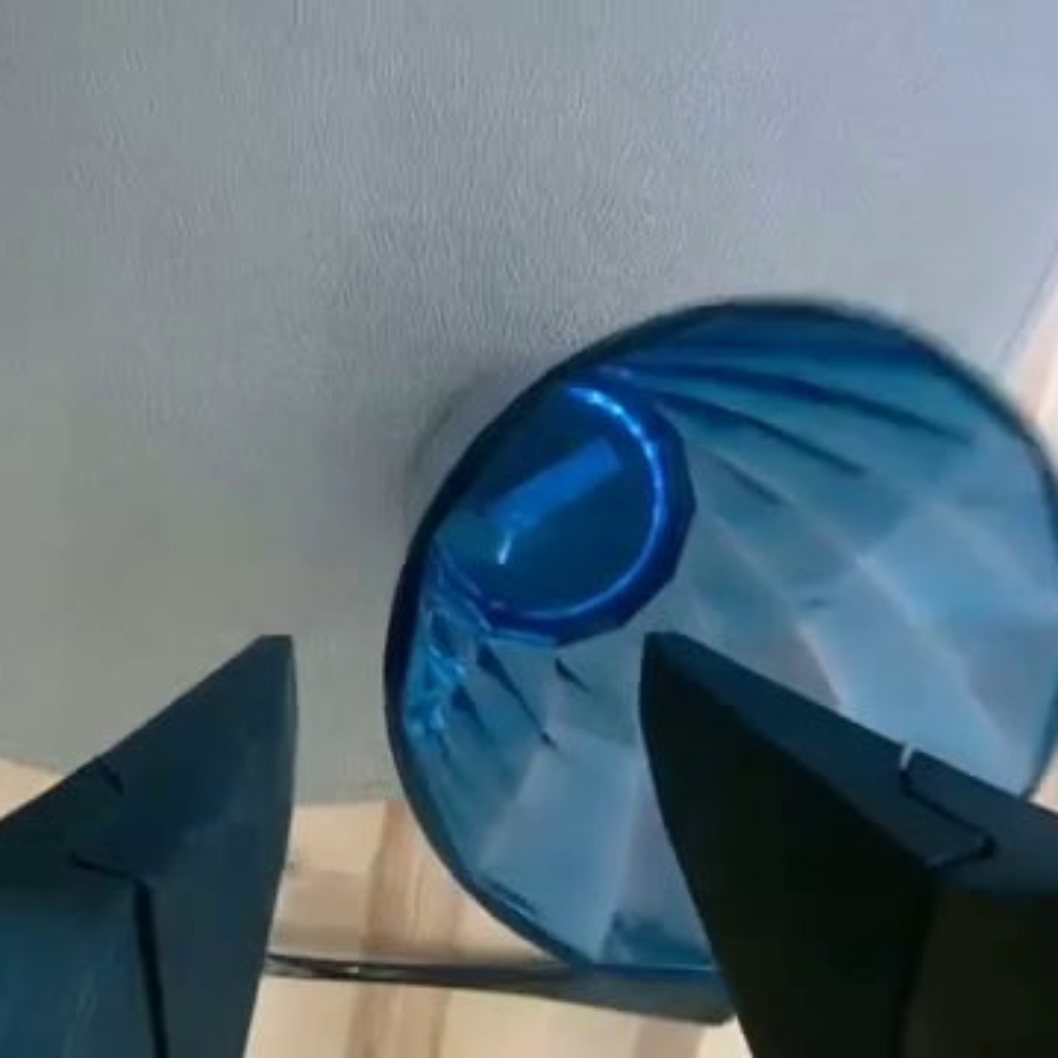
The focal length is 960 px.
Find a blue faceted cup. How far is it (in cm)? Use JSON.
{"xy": [762, 486], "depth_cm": 18.3}
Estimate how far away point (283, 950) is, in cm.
24.6
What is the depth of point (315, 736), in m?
0.234
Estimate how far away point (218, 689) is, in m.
0.089
